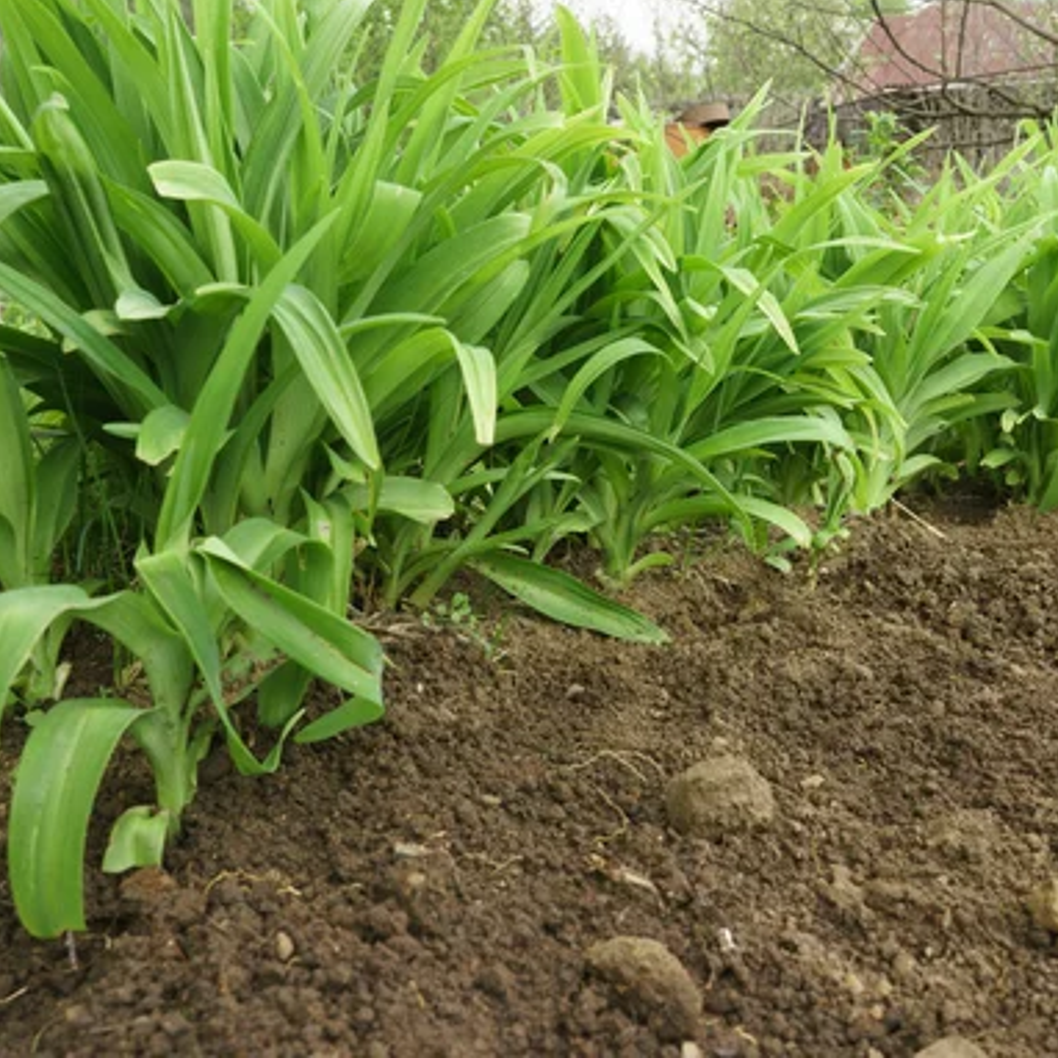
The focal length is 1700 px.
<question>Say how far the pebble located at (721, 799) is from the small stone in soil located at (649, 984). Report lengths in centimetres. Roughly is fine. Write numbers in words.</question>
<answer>Thirteen centimetres</answer>
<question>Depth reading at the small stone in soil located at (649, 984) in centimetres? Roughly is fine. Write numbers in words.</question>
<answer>Sixty-eight centimetres</answer>
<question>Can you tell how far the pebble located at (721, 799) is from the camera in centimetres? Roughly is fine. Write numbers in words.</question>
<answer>Seventy-nine centimetres</answer>
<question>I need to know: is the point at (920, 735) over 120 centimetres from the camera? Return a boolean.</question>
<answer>False</answer>
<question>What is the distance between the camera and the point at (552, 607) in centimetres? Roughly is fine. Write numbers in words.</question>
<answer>Ninety-three centimetres</answer>
